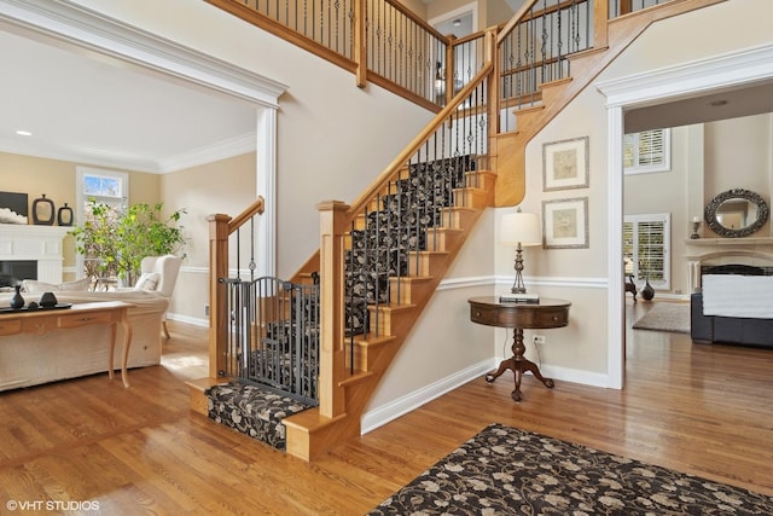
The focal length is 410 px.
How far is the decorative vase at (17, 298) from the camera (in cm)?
315.2
